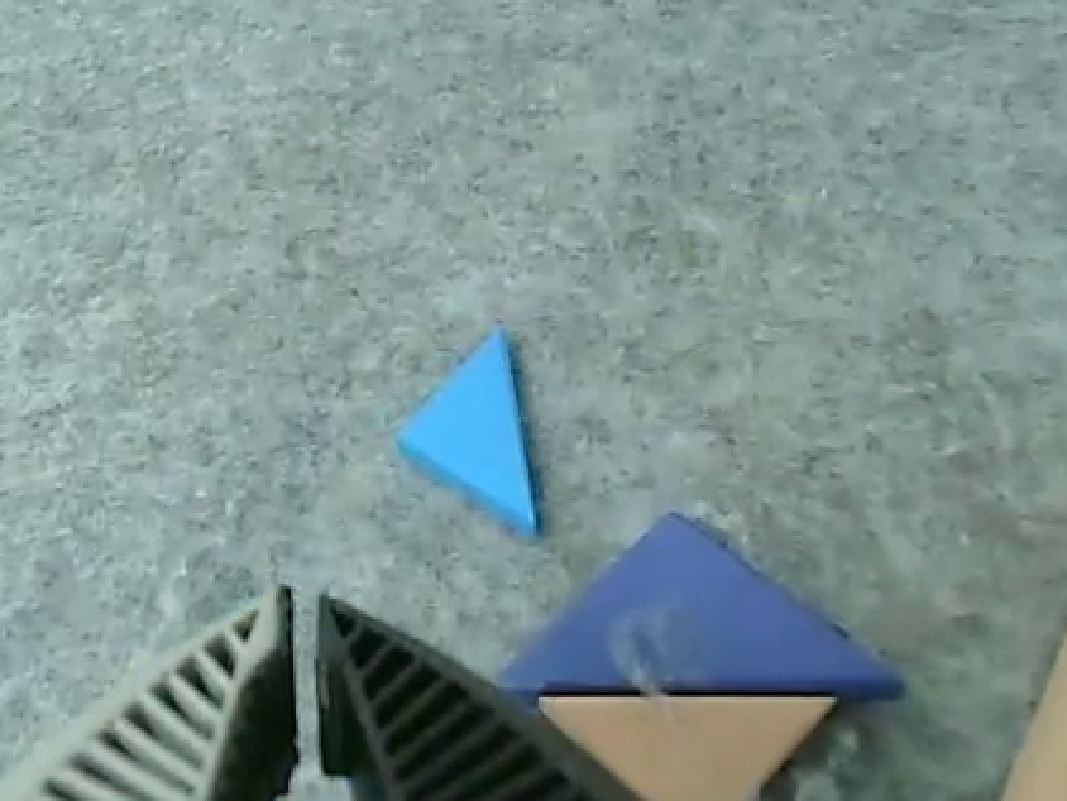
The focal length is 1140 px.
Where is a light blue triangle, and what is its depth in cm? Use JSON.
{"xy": [474, 435], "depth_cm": 22.3}
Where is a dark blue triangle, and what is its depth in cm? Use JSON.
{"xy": [696, 632], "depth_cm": 18.7}
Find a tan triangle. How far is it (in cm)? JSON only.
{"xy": [686, 754], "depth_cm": 17.8}
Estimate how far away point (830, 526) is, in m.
0.206
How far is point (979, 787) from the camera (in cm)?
17.4
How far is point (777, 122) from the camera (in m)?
0.262
